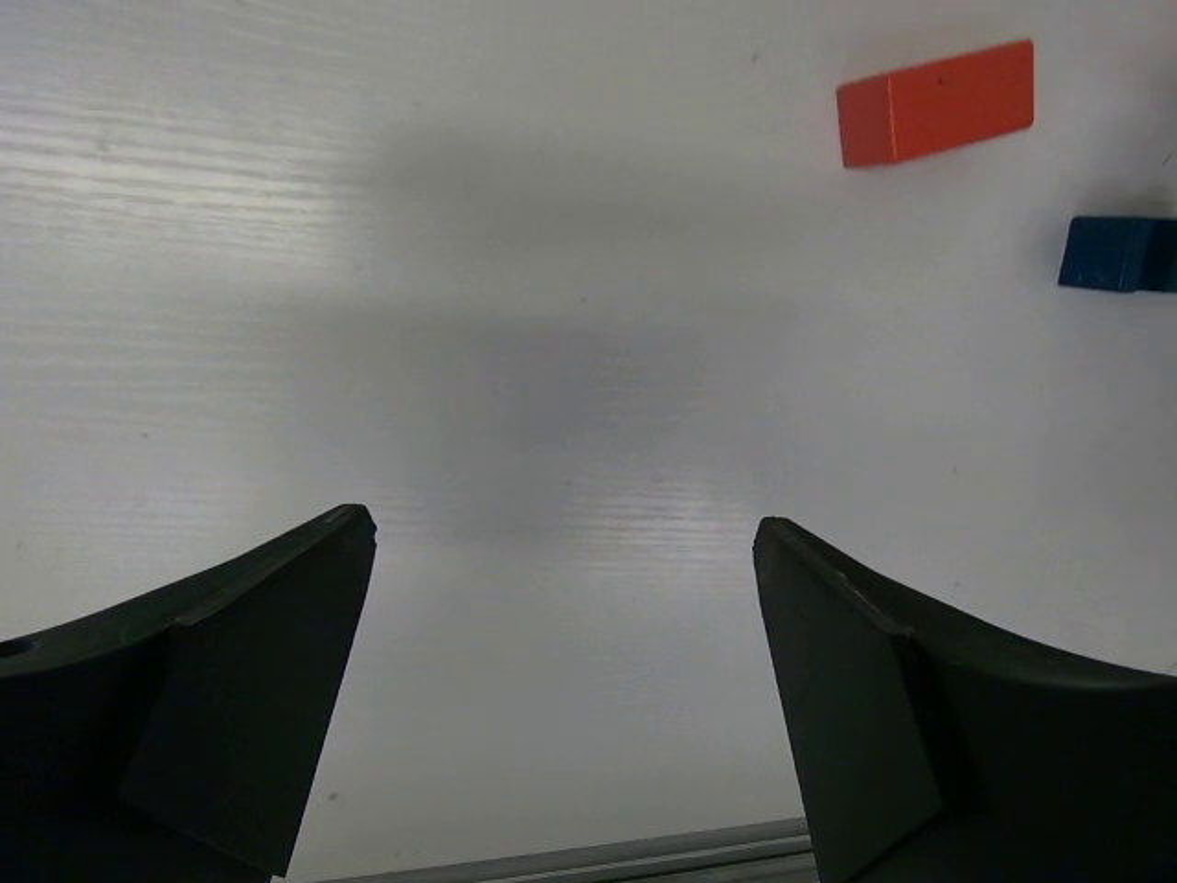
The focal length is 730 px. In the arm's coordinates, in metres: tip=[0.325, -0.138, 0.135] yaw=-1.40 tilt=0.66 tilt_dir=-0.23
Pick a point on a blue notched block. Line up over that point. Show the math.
Blue notched block: pixel (1113, 252)
Going straight down, the gripper lands at: (476, 403)
Error right in the image: about 0.260 m
Error up in the image: about 0.055 m
Image right, in the arm's axes = (cos(yaw), sin(yaw)) = (cos(-1.40), sin(-1.40)) = (0.170, -0.985)
Image up, in the arm's axes = (-sin(yaw), cos(yaw)) = (0.985, 0.170)
Move = error right * image right + error up * image up = 0.260 * (0.170, -0.985) + 0.055 * (0.985, 0.170) = (0.098, -0.247) m
New position = tip + move = (0.325, -0.138) + (0.098, -0.247) = (0.423, -0.385) m
Length of the move = sqrt(0.098^2 + (-0.247)^2) = 0.266 m
Lined up already (within 0.02 m)? 0.266 >= 0.02, so no
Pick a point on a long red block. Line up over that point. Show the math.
Long red block: pixel (949, 102)
Going straight down, the gripper lands at: (476, 403)
Error right in the image: about 0.163 m
Error up in the image: about 0.105 m
Image right, in the arm's axes = (cos(yaw), sin(yaw)) = (cos(-1.40), sin(-1.40)) = (0.170, -0.985)
Image up, in the arm's axes = (-sin(yaw), cos(yaw)) = (0.985, 0.170)
Move = error right * image right + error up * image up = 0.163 * (0.170, -0.985) + 0.105 * (0.985, 0.170) = (0.131, -0.143) m
New position = tip + move = (0.325, -0.138) + (0.131, -0.143) = (0.456, -0.281) m
Length of the move = sqrt(0.131^2 + (-0.143)^2) = 0.194 m
Lined up already (within 0.02 m)? 0.194 >= 0.02, so no
